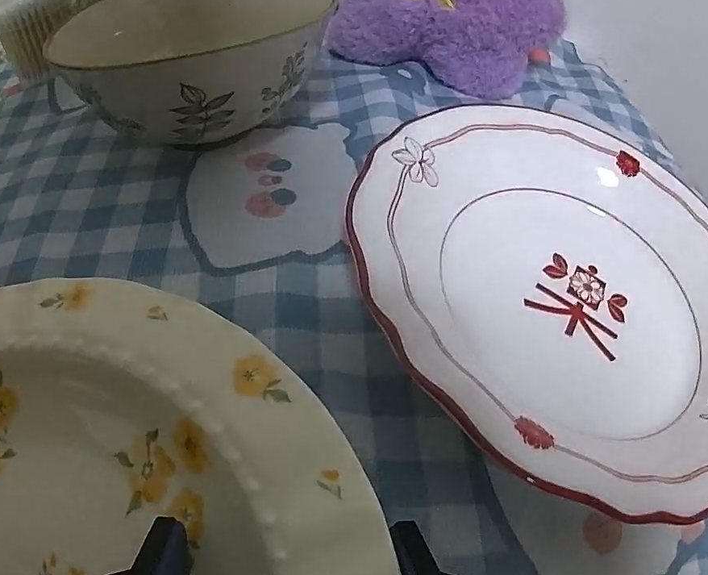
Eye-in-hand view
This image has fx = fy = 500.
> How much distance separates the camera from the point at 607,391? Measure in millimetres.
around 156 millimetres
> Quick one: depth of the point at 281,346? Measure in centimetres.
around 15.8 centimetres
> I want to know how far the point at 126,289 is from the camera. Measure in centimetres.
around 13.2 centimetres
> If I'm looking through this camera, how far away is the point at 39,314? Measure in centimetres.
around 12.6 centimetres
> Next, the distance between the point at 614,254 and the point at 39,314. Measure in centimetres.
around 21.5 centimetres
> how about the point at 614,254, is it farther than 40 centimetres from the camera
no
